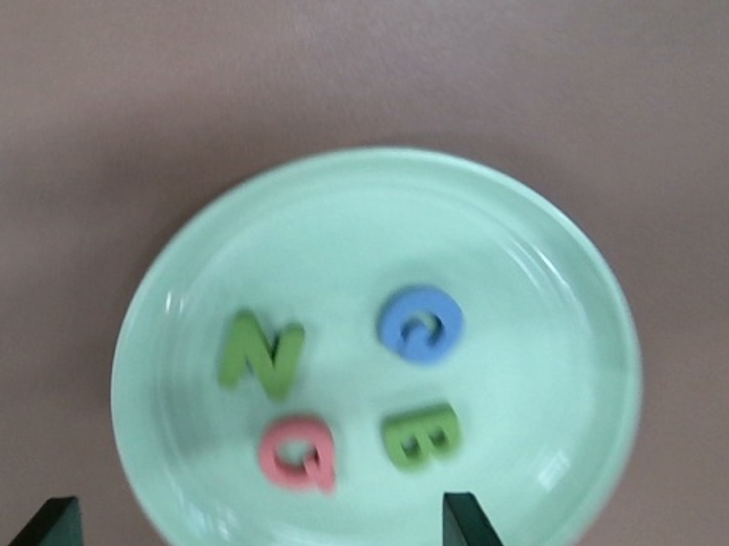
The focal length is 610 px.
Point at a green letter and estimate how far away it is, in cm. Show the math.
Location: (272, 364)
Endpoints: (227, 346), (296, 364)
Span in the image = √((296 − 227)² + (364 − 346)²) = 71 px
Real span ≈ 2.8 cm
Depth = focal length × real span / span in the image = 610 × 2.8 / 71 = 24.1 cm
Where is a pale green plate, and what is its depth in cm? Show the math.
Location: (307, 246)
Endpoints: (141, 505), (605, 263)
Span in the image = √((605 − 141)² + (505 − 263)²) = 523 px
Real span ≈ 19.7 cm
Depth = focal length × real span / span in the image = 610 × 19.7 / 523 = 23.0 cm
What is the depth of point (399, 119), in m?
0.22
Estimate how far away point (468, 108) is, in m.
0.22
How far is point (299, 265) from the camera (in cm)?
23.7
